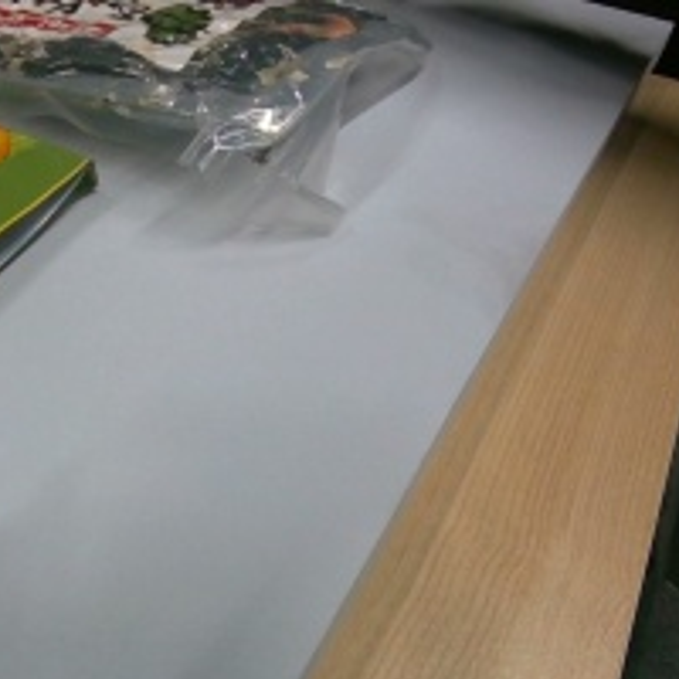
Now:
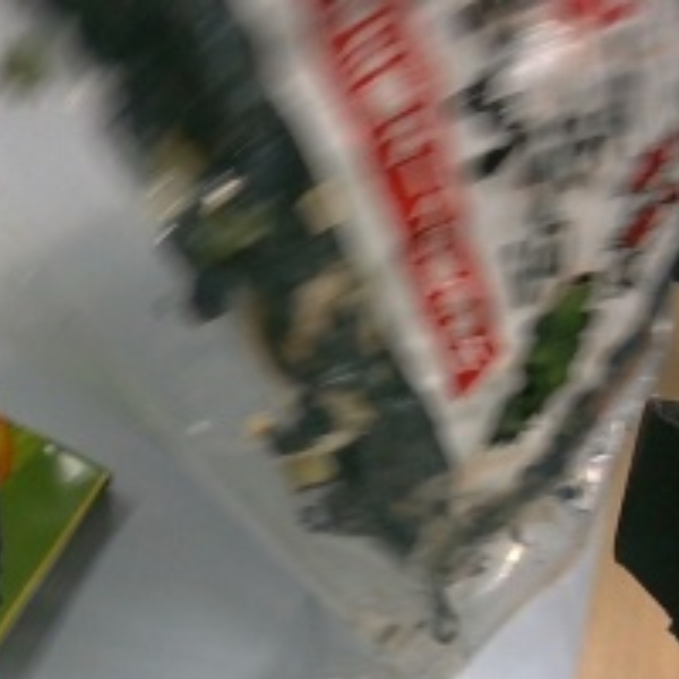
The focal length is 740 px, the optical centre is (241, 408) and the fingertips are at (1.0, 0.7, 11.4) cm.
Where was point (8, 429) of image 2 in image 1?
[5, 133]
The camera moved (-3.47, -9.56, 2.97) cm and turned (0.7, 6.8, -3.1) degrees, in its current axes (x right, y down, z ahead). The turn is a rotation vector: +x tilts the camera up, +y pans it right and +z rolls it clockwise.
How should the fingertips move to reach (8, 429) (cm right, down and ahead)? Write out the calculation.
Same point in image 1: (5, 133)
Lens distortion: small
Without the rotation = (5, 133) rotated by (-0.7, -6.8, 3.1) degrees = (-79, 116)
Shift in y = 116 − 429 = -313 px
Pixels from centre = 116 − 408 = -292 px
Depth = (focal length × move down − pixels from centre × move ahead) ÷ shift = (740 × (-9.56) − (-292) × 2.97) ÷ (-313) = (-7074.4 − (-867.24)) ÷ (-313) = -6207.16 ÷ (-313) = 19.8 cm
Right of the camera = (x − centre x) × depth ÷ focal length = (8 − 241) × 19.8 ÷ 740 = -6.2 cm
Down from the camera = (y − centre y) × depth ÷ focal length = (429 − 408) × 19.8 ÷ 740 = 0.6 cm
From the fingertips = (right, down, depth) − fingertips = (-6.2, 0.6, 19.8) − (1.0, 0.7, 11.4) = (-7.2, -0.1, 8.4) cm
Is that point where the fingertips would close? no
